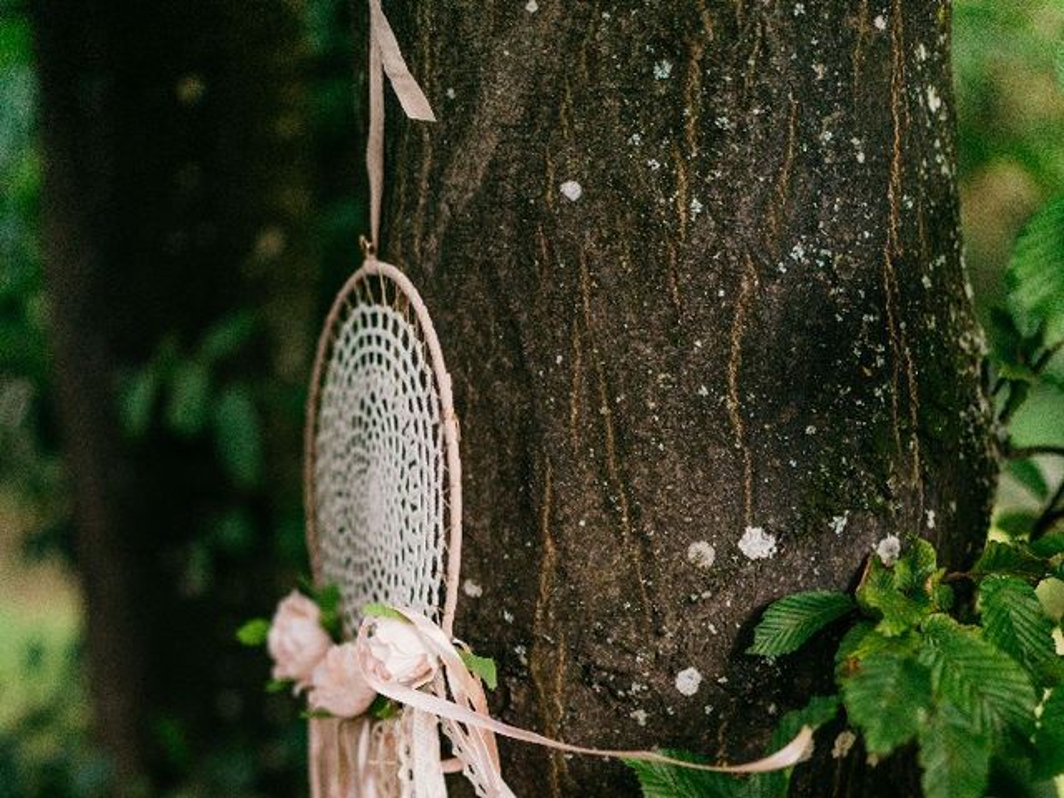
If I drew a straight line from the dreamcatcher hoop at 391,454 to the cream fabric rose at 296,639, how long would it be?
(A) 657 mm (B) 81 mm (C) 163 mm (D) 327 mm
(C)
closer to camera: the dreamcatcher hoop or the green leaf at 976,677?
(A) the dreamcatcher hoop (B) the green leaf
(B)
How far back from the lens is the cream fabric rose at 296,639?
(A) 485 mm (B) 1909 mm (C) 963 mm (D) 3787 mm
(C)
